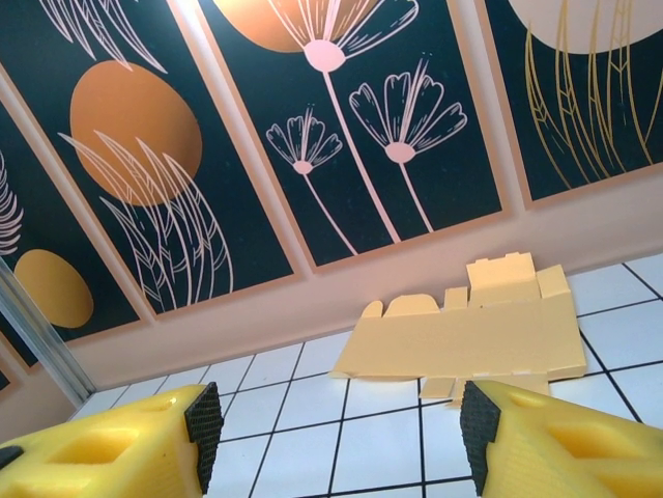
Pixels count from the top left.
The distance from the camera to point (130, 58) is 609 millimetres.
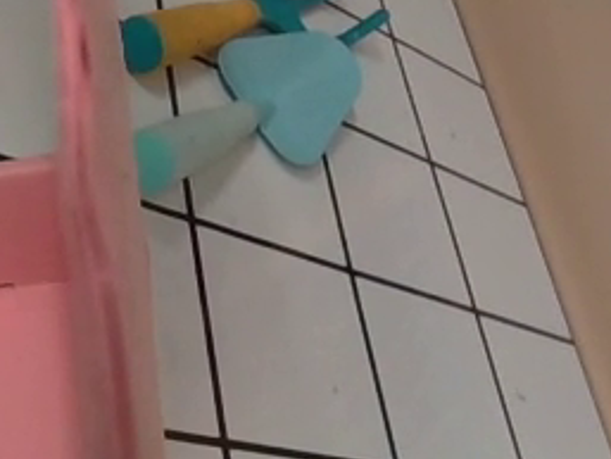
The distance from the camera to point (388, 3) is 656 millimetres.
